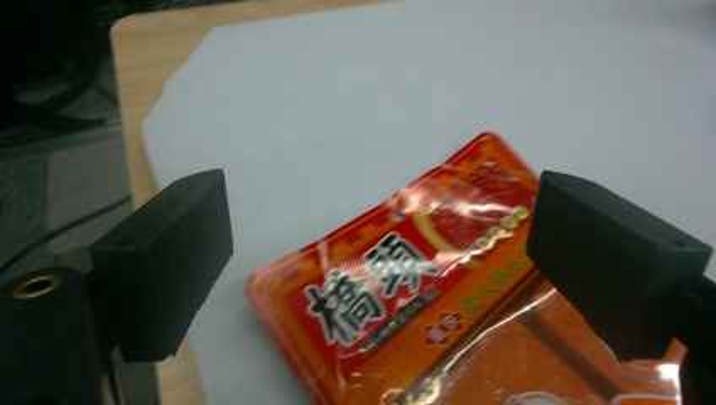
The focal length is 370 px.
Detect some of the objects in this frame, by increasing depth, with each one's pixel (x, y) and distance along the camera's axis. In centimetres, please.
- red food packet: [431, 294], 17.8 cm
- white paper sheet: [311, 122], 25.6 cm

